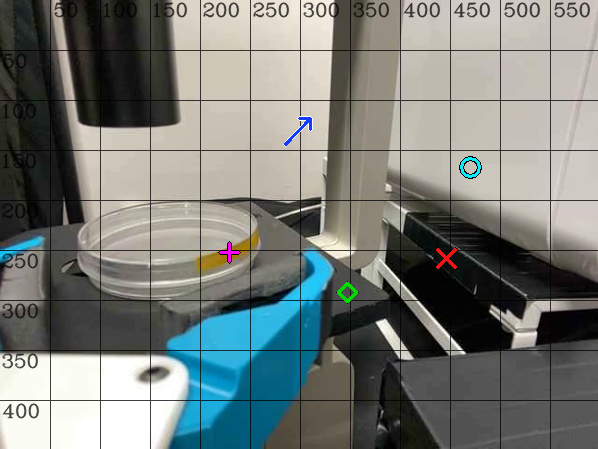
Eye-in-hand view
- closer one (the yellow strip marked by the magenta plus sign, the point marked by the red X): The yellow strip marked by the magenta plus sign
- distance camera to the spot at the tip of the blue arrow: 84cm
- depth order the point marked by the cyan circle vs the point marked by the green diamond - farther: The point marked by the cyan circle
